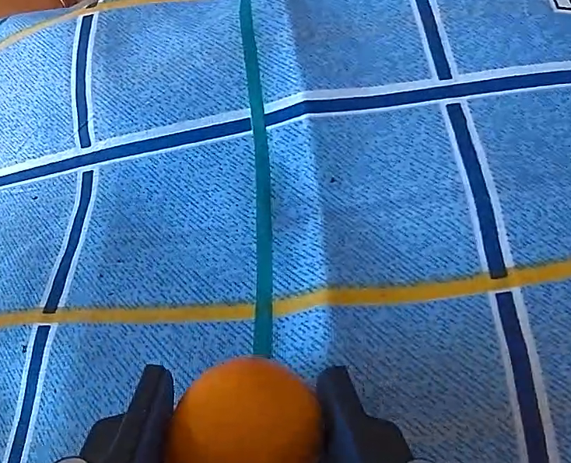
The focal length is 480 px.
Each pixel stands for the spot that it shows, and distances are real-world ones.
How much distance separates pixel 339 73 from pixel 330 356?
0.109 m

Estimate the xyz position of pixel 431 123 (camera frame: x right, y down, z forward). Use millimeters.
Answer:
(54, -40, 168)

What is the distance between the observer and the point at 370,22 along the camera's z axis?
18.3 centimetres

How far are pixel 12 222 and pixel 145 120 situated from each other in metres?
0.077

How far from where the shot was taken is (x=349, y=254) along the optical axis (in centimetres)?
15.2

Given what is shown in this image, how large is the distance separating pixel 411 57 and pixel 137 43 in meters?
0.119

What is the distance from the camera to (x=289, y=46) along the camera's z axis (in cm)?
18.5

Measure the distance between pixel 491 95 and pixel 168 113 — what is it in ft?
0.423

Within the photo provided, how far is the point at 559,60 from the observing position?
0.164 meters

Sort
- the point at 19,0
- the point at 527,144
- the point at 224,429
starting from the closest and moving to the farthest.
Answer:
the point at 224,429 → the point at 527,144 → the point at 19,0

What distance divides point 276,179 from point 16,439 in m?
0.129

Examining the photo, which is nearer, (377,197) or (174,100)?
(377,197)

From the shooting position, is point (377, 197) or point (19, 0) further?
point (19, 0)

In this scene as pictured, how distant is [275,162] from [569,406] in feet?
0.422

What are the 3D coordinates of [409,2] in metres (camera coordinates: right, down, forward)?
(0.054, -0.097, 0.182)

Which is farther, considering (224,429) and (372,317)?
(372,317)

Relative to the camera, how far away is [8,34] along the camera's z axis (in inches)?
8.50

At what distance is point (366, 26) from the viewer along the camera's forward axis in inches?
7.21

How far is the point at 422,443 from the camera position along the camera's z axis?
0.367 ft

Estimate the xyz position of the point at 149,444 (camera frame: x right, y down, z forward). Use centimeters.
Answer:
(-2.7, 4.3, 8.6)

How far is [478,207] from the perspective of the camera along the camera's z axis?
0.151 meters

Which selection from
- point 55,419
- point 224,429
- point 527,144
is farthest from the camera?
point 527,144

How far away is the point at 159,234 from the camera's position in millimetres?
171
